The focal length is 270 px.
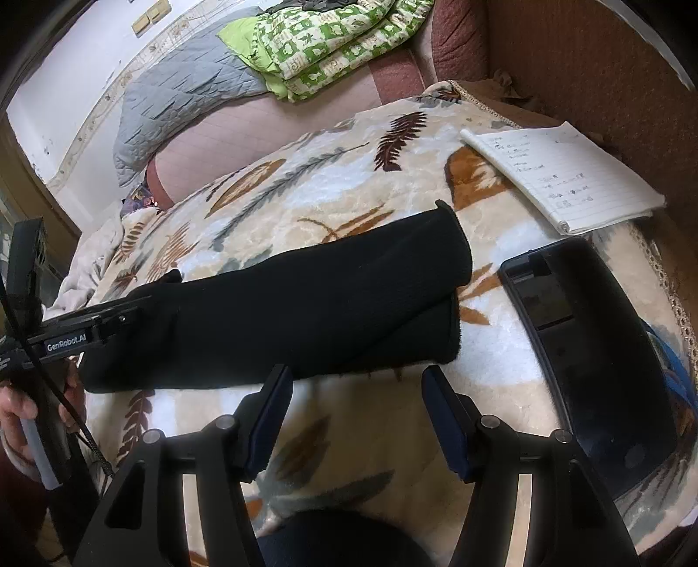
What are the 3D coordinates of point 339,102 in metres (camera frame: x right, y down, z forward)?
(-0.034, -0.421, 0.457)

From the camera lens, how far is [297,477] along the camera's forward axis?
137mm

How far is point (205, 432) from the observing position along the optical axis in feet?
0.224

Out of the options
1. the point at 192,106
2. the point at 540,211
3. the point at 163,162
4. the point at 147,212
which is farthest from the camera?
the point at 147,212

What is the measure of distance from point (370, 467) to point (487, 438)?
3.23 inches

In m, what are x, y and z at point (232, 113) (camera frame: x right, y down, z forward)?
(-0.291, -0.441, 0.471)

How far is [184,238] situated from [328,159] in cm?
27.5

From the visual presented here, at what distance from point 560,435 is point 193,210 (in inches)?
23.95

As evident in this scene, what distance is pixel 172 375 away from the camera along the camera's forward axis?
0.624ft

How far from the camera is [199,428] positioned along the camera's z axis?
0.553 feet

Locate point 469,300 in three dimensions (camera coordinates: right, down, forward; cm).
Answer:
(7.0, 0.0, 15.5)

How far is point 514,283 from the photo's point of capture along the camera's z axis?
14.5cm

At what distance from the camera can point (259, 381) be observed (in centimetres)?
17.1

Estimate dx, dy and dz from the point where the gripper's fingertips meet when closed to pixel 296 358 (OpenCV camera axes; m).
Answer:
(-0.037, -0.001, 0.030)

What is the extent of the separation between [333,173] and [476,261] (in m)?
0.217

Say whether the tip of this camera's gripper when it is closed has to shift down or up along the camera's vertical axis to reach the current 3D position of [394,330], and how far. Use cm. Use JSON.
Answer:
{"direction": "up", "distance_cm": 2.0}

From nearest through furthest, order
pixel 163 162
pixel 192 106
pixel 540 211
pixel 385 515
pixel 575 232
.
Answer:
pixel 385 515 → pixel 575 232 → pixel 540 211 → pixel 192 106 → pixel 163 162

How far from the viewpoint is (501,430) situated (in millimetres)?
69

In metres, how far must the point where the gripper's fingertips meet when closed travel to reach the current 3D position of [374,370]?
0.026

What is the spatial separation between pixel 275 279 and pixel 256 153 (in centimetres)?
51.6

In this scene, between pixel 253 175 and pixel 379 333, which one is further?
pixel 253 175

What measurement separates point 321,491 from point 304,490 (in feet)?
0.039

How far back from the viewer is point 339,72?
15.11 inches

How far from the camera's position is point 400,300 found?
0.145 meters

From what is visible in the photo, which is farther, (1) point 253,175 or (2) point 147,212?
(2) point 147,212

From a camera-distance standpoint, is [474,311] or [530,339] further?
[474,311]

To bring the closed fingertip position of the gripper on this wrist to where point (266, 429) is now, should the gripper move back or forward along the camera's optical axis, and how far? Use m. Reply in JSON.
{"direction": "back", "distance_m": 0.048}
